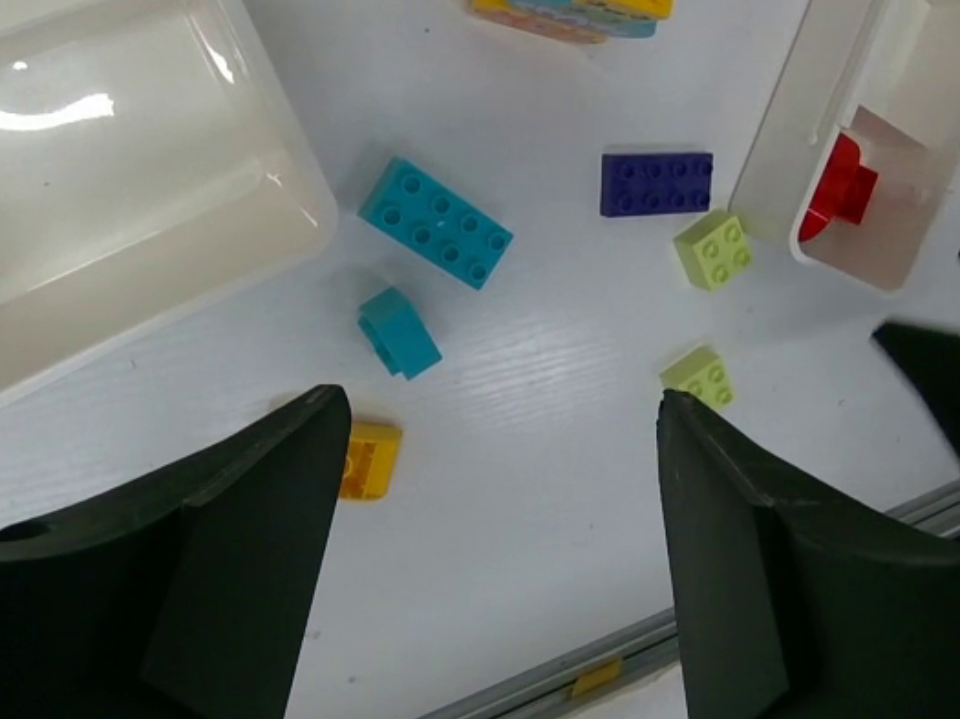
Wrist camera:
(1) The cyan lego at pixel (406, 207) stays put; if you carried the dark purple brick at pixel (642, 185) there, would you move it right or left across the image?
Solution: left
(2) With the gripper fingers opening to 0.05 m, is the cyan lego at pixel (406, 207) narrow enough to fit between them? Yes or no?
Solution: yes
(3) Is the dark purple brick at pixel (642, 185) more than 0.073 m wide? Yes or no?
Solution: no
